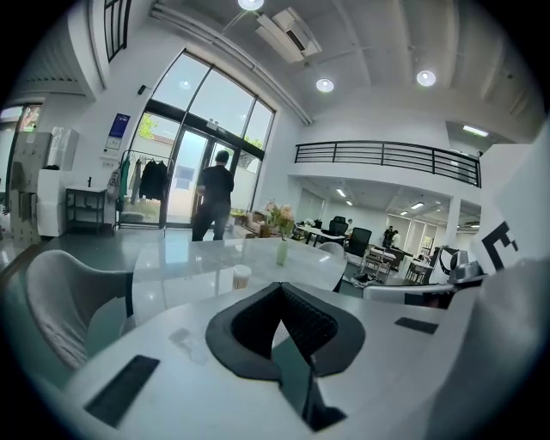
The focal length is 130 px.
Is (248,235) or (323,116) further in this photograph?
(323,116)

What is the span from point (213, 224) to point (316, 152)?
4133 mm

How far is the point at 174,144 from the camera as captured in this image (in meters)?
2.140

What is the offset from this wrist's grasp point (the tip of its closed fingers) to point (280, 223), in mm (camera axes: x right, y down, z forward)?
(4, -35, 515)

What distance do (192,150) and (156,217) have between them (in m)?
1.731

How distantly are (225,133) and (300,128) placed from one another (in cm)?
329.5

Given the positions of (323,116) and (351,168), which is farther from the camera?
(323,116)

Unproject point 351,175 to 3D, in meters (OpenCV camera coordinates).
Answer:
(2.091, -1.276, 3.340)

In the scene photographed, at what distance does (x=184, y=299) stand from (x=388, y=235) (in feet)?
25.429

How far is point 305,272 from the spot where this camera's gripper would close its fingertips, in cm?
54.4

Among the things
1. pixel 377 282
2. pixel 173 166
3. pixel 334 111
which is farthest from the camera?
pixel 334 111

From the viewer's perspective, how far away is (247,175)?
383.1cm

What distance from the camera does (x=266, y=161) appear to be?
394.0cm

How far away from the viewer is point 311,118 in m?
4.397

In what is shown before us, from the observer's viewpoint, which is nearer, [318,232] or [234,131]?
[318,232]

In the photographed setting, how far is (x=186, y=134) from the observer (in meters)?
2.299

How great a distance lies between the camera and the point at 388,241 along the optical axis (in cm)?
535.5

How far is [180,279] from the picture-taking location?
1.090 feet

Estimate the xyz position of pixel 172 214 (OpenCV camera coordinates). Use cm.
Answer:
(-244.1, -13.2, 251.8)

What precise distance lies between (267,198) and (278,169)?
1131mm

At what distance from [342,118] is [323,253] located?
5.037m

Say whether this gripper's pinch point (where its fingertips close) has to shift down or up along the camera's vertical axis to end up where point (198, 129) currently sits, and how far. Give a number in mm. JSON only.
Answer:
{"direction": "up", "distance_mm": 2190}

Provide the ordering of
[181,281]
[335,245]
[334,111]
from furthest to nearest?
[334,111], [335,245], [181,281]

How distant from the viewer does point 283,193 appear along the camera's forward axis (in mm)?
4854

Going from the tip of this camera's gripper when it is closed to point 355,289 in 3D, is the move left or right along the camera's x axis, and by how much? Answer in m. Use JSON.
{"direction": "right", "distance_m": 1.234}

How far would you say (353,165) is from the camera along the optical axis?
330.6 centimetres

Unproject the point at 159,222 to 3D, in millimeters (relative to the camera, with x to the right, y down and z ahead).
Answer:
(-2628, 45, 2292)
